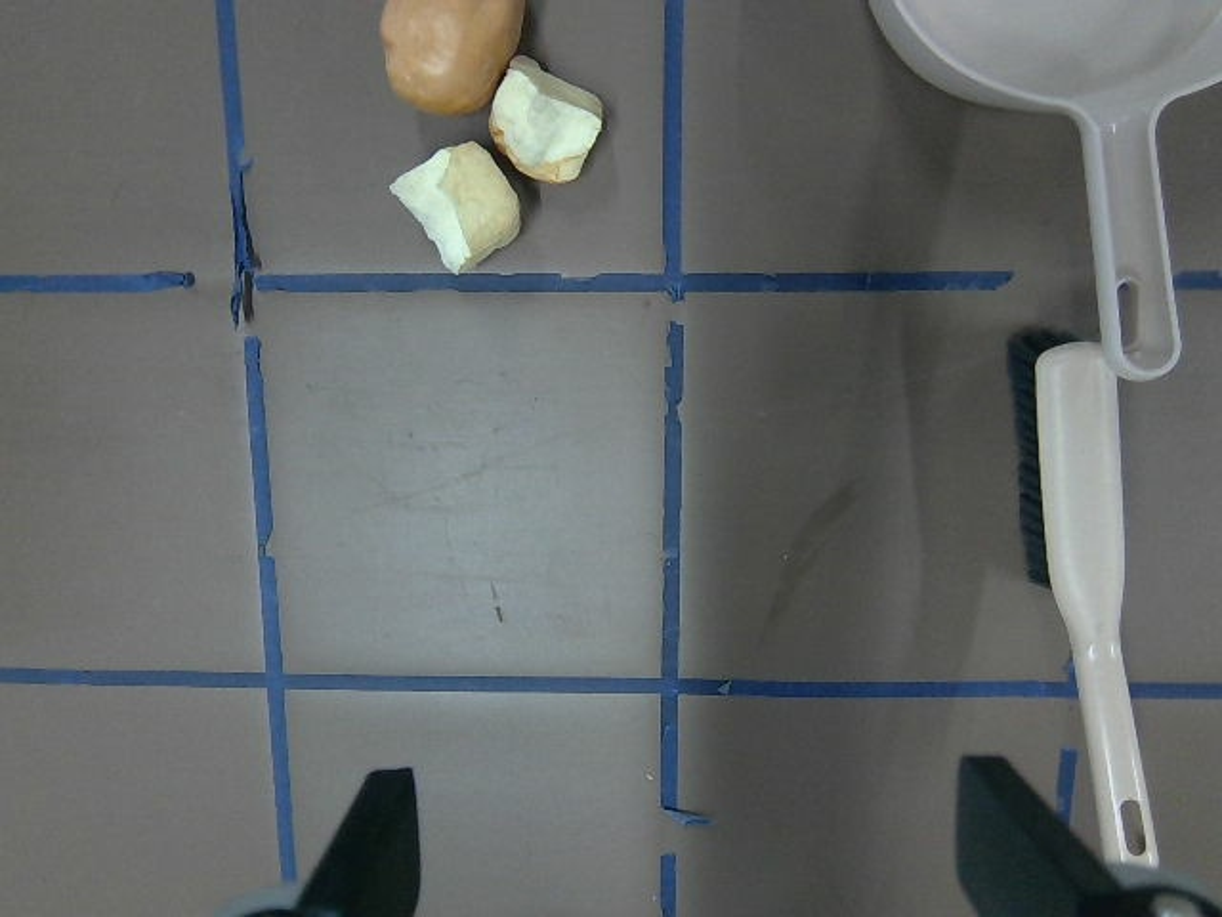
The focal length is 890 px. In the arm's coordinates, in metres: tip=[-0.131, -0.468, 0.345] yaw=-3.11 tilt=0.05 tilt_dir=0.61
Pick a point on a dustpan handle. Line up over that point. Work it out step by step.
Dustpan handle: pixel (1138, 325)
Spot straight below the gripper: (666, 476)
Error right in the picture ≈ 0.221 m
Error up in the picture ≈ 0.080 m
Picture right, in the arm's axes = (cos(yaw), sin(yaw)) = (cos(-3.11), sin(-3.11)) = (-1.000, -0.032)
Picture up, in the arm's axes = (-sin(yaw), cos(yaw)) = (0.032, -1.000)
Move = error right · picture right + error up · picture up = 0.221 · (-1.000, -0.032) + 0.080 · (0.032, -1.000) = (-0.218, -0.087) m
Goal = tip + move = (-0.131, -0.468) + (-0.218, -0.087) = (-0.349, -0.555) m
Length of the move = √((-0.218)² + (-0.087)²) = 0.235 m
Lined up before moving (within 0.02 m)? 0.235 ≥ 0.02, so no
